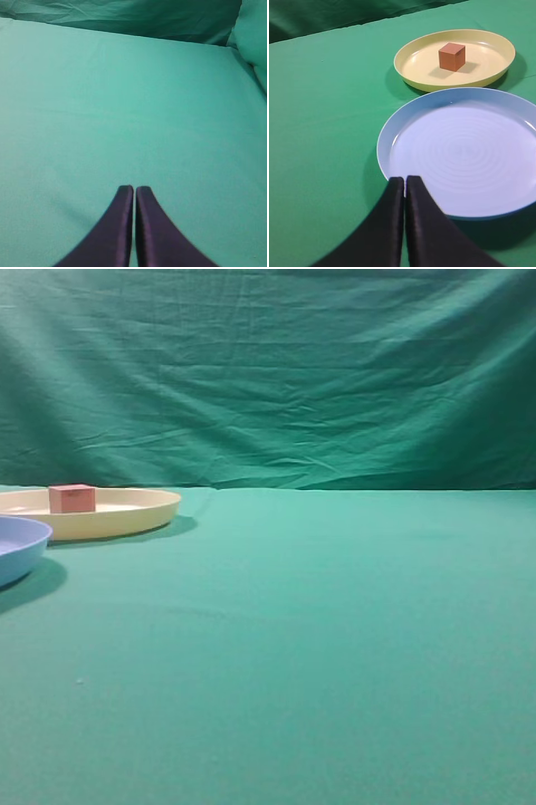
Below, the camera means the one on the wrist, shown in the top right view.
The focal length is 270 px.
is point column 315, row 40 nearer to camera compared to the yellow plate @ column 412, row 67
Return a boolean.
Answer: false
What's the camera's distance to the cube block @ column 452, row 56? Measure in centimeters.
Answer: 43.9 cm
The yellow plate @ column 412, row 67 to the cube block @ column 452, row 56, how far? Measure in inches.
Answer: 3.1 in
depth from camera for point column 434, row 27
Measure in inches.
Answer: 24.0 in
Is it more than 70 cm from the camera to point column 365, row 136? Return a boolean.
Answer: false
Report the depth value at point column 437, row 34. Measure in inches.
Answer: 20.8 in
